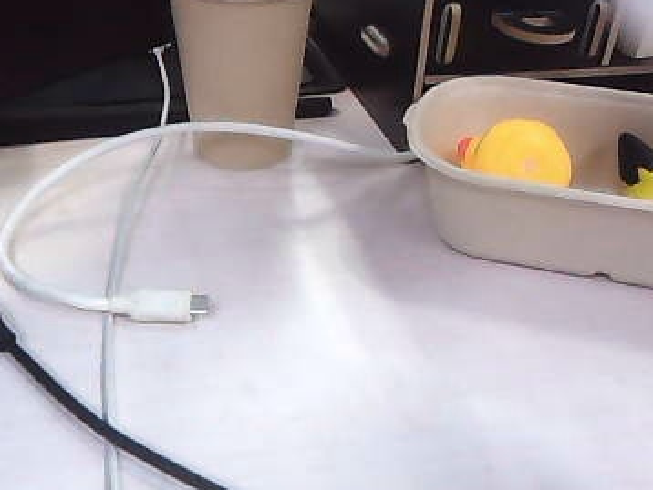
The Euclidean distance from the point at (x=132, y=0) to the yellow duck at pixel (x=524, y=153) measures 20.1 cm.
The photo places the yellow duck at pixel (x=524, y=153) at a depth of 38.4 cm.
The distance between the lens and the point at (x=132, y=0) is 40.9 cm.
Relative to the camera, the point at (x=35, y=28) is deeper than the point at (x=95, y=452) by 10.3 cm.
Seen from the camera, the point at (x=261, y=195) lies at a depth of 41.6 cm.
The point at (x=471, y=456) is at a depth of 27.7 cm.
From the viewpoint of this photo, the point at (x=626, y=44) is 46.0 cm away.
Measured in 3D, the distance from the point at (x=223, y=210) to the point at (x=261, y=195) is 2.4 cm.
